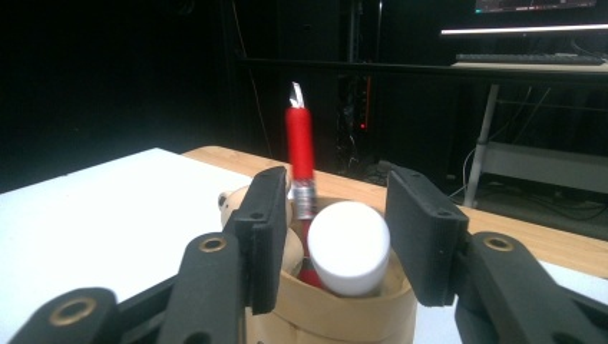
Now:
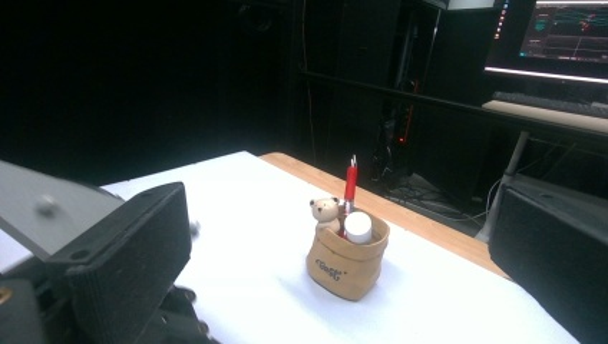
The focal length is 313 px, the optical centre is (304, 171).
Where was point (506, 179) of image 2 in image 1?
[480, 149]
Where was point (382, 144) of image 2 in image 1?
[343, 132]
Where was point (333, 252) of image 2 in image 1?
[293, 329]
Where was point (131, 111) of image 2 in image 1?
[15, 125]
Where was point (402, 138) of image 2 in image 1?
[363, 124]
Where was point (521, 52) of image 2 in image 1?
[476, 9]
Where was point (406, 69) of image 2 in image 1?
[357, 49]
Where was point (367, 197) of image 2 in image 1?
[340, 184]
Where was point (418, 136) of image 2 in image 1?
[379, 120]
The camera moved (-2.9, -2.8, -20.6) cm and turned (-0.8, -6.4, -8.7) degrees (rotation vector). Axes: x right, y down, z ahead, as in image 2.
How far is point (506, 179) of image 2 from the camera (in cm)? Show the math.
In image 1: (480, 149)
Lens distortion: small
Without the rotation = (480, 149) rotated by (0.8, 6.4, 8.7) degrees = (531, 175)
Disparity in x = 531 - 506 = 25 px
Pixels from centre = 531 - 304 = 227 px
Depth = (focal length × move right - pixels from centre × move ahead) / disparity = (313 × (-2.9) - 227 × (-20.6)) / 25 = (-907.7 - (-4676.2)) / 25 = 3768.5 / 25 = 150.7 cm
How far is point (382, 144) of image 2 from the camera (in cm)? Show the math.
In image 1: (343, 132)
Lens distortion: small
Without the rotation = (343, 132) rotated by (0.8, 6.4, 8.7) degrees = (385, 136)
Disparity in y = 136 - 144 = -8 px, too small to triangulate
Depth by eye ≈ 200.7 cm
